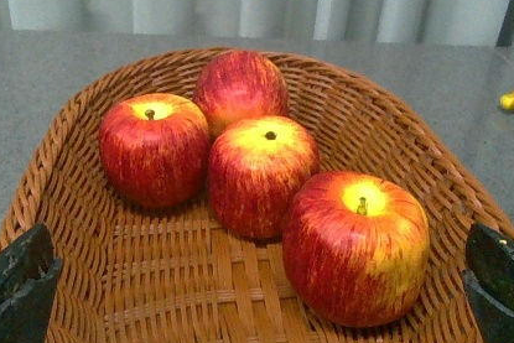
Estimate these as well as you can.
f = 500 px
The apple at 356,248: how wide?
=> 6.7 centimetres
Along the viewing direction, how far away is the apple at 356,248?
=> 21.3 centimetres
